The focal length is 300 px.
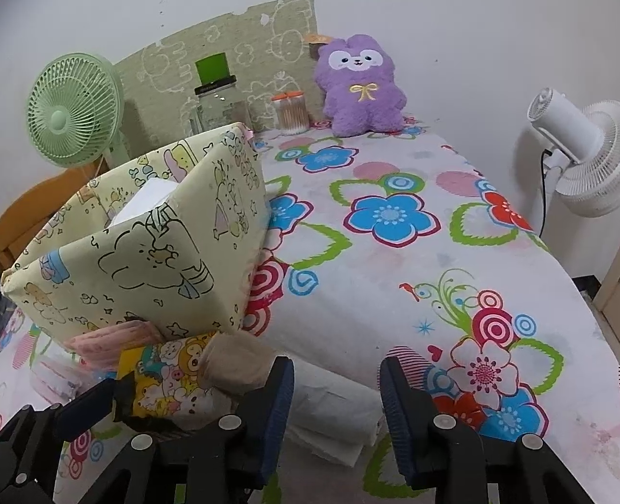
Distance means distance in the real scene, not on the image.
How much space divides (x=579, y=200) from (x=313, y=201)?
52.2 cm

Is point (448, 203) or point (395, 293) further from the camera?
point (448, 203)

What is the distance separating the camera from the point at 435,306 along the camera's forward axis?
0.166 m

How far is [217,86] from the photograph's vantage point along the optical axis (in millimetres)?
410

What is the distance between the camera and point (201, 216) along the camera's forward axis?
144 millimetres

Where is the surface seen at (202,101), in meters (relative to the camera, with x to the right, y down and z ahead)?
(-0.180, -0.253, 0.426)

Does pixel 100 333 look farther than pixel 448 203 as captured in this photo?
No

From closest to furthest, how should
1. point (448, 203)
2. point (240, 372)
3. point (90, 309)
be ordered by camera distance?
point (240, 372) → point (90, 309) → point (448, 203)

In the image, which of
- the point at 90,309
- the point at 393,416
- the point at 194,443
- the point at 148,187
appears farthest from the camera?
the point at 148,187

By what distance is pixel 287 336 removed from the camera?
172mm

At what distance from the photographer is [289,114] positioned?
1.620 feet

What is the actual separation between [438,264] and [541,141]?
672 mm

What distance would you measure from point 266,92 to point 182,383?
0.568m

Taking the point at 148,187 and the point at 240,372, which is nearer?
the point at 240,372

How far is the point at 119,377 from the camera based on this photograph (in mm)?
140

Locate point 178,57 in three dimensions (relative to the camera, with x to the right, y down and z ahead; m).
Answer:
(-0.280, -0.413, 0.481)

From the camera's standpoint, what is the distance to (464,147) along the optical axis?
59.0 cm

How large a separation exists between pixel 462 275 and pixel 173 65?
64.9 centimetres

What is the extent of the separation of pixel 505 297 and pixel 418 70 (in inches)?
21.07

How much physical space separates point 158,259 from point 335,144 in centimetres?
36.1

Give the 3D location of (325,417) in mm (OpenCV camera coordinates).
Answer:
(6, 67, 107)

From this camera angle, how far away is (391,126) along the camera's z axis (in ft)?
1.423

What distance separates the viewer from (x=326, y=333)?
0.550 ft
